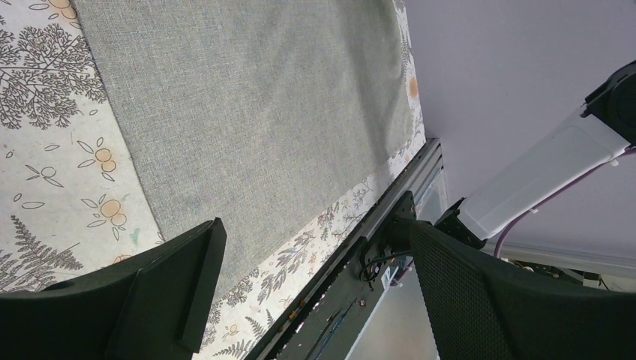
### So how far away from us is the spot at pixel (141, 25) in this picture, in cm?
Approximately 23.2 cm.

### So how far away from us is the spot at pixel (190, 294) in this picture, in cm?
Approximately 11.1 cm.

### So how far away from us is the spot at pixel (607, 121) in this picture, in cm?
Approximately 32.6 cm.

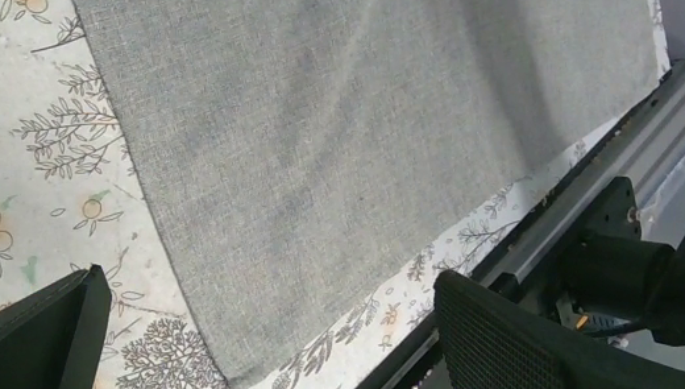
### So how far away from us is the spot at pixel (248, 54) in this picture, in cm?
Approximately 28.2 cm.

### So how far away from us is the spot at pixel (154, 0) in this picture, in cm?
Approximately 24.8 cm.

### So how far away from us is the spot at pixel (652, 120) in this picture, in cm?
Approximately 57.2 cm.

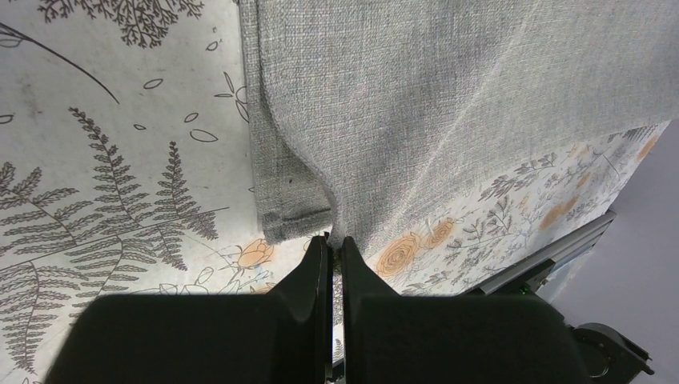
### So how far away from us is the spot at pixel (293, 249) in this picture, in cm?
Approximately 18.2 cm.

### So how far away from us is the spot at pixel (33, 235) in this picture, in cm?
Approximately 10.9 cm.

### So how far away from us is the spot at pixel (216, 26) in this picture, in cm?
Approximately 10.5 cm.

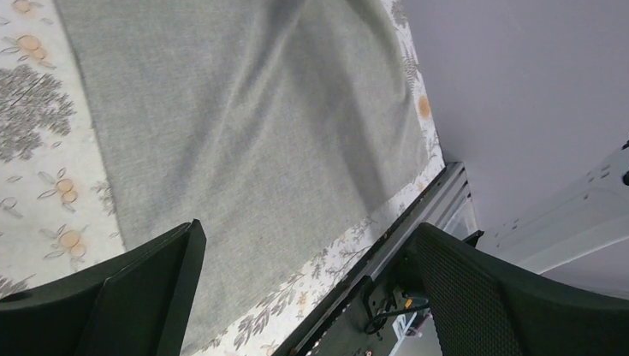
### So how far away from us is the spot at pixel (313, 126) in this picture, in cm?
Approximately 43.4 cm.

### So how far away from us is the spot at pixel (222, 135) in this picture, in cm?
Approximately 34.2 cm.

### So how far away from us is the spot at pixel (119, 32) in this picture, in cm?
Approximately 28.1 cm.

